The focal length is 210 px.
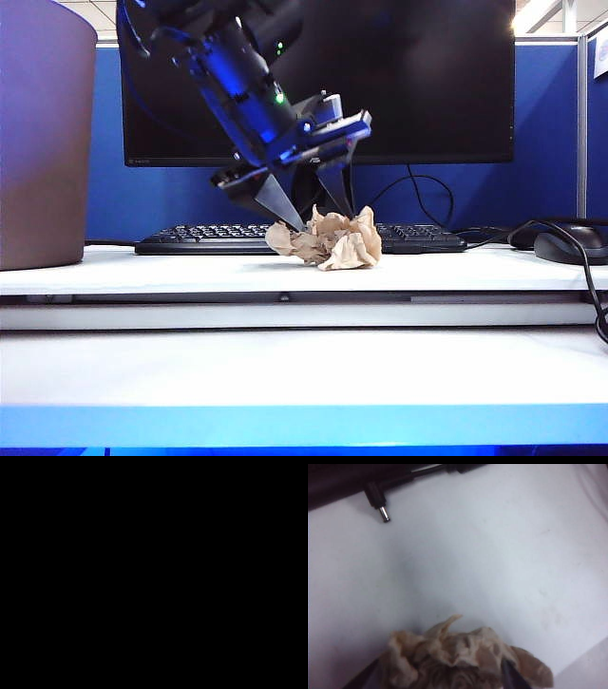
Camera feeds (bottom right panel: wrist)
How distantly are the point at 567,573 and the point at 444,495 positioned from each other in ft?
0.40

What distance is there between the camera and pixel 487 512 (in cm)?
17.7

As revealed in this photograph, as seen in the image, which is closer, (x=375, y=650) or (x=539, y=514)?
(x=375, y=650)

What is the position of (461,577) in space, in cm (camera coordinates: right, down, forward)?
(0.0, 0.0, 15.8)

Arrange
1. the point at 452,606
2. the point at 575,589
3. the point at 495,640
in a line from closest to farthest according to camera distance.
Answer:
the point at 495,640
the point at 452,606
the point at 575,589

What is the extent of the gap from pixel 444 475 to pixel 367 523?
73mm

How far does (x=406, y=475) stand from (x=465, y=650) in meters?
0.13

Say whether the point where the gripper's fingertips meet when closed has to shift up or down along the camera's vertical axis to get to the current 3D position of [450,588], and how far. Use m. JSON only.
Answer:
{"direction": "up", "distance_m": 0.030}

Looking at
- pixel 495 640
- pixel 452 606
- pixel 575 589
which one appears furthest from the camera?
pixel 575 589

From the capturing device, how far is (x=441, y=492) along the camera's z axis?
0.17 m

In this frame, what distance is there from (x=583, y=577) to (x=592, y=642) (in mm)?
53

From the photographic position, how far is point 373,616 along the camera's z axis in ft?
0.45

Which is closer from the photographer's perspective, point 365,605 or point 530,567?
point 365,605

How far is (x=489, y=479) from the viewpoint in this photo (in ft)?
0.61

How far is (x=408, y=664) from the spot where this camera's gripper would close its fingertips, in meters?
0.02

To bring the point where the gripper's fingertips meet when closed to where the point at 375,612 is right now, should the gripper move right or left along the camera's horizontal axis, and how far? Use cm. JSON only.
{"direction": "left", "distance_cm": 4.7}

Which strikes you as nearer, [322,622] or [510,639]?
[322,622]

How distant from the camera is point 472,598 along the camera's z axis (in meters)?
0.16

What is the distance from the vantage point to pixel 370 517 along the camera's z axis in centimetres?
15.4

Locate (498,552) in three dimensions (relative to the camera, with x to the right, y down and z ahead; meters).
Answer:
(0.029, -0.019, 0.170)

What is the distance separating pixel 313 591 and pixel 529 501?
0.18 meters

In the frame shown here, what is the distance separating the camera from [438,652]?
0.349ft

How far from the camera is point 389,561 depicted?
0.15 meters

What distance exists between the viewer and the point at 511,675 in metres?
0.09

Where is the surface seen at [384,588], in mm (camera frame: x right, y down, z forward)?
(-52, 8, 144)

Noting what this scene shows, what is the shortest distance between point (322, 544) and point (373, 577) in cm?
3.9

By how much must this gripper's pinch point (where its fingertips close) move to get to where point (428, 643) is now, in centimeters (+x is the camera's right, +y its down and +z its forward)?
(-0.8, -0.4, 1.5)
